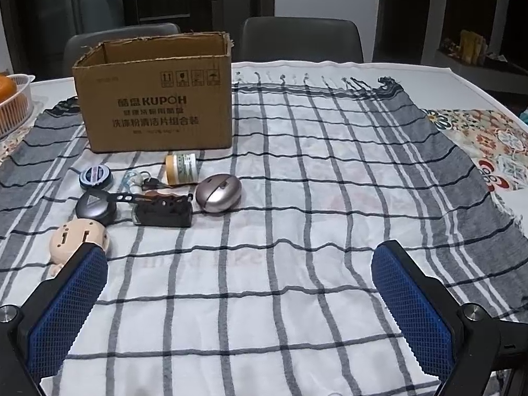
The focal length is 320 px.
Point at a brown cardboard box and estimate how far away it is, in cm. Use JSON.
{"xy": [159, 93], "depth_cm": 43.3}
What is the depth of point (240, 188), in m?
0.391
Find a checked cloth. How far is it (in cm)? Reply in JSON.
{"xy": [240, 339], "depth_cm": 24.7}
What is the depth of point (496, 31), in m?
2.217
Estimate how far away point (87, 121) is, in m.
0.454
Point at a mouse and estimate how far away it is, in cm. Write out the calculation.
Pixel: (220, 192)
Opposite edges: (195, 193), (241, 193)
Size in the image = 241 - 195 = 46 px
Physical size ≈ 5.5 cm
Depth = focal length * physical size / size in the image = 320 * 5.5 / 46 = 38.3 cm
